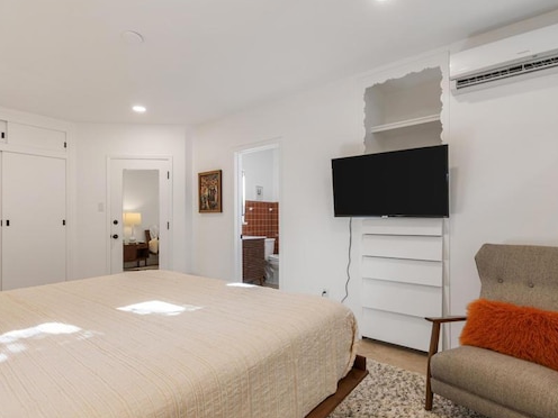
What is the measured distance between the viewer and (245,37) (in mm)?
2397

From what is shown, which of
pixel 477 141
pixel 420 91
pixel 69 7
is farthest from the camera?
pixel 420 91

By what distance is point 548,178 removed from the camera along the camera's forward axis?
88.0 inches

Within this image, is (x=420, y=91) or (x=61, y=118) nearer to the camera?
(x=420, y=91)

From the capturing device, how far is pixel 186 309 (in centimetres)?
150

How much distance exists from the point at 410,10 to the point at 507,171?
4.34 feet

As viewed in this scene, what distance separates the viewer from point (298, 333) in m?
1.29

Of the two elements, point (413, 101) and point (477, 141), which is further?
point (413, 101)

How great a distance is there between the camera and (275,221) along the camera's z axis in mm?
6072

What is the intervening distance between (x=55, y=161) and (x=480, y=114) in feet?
15.8

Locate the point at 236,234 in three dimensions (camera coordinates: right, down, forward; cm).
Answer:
(-56, 34, 406)

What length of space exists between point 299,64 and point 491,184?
1832mm

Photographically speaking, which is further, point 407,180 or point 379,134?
point 379,134

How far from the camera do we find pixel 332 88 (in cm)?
322

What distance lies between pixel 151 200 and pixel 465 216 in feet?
13.0

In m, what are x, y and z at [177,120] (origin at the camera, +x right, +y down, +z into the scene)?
(-1.45, -1.24, 4.39)

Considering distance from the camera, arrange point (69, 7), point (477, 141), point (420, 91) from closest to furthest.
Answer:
point (69, 7) < point (477, 141) < point (420, 91)

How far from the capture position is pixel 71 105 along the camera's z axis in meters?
3.63

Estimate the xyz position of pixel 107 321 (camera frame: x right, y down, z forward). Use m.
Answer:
(-0.75, 0.50, 1.31)

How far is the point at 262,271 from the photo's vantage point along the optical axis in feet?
16.7

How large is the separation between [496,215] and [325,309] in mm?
1669

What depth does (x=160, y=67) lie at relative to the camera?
283 centimetres

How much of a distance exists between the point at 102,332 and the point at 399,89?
329 cm
